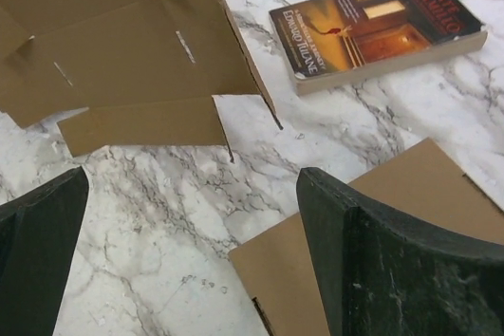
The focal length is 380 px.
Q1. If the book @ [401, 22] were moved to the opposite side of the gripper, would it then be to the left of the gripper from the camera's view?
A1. yes

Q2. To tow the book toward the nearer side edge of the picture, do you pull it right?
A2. yes

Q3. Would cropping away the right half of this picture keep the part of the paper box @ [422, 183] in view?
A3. no

